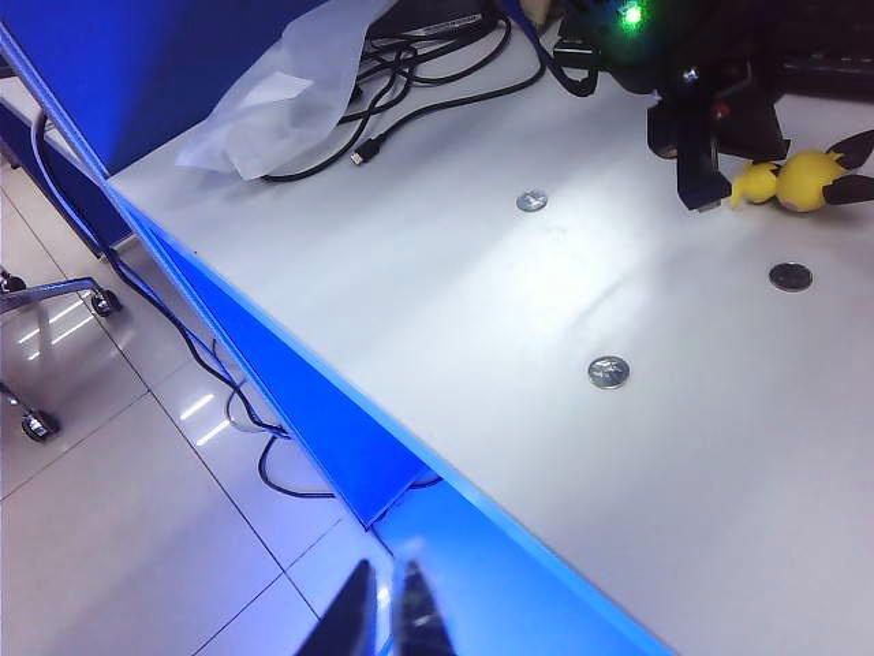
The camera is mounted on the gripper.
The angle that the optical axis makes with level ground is 47 degrees.
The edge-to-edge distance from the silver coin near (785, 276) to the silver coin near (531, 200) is 5.2 inches.
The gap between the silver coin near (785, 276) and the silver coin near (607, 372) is 3.4 inches.
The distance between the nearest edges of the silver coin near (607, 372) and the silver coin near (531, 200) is 4.8 inches.
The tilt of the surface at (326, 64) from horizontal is 33 degrees.
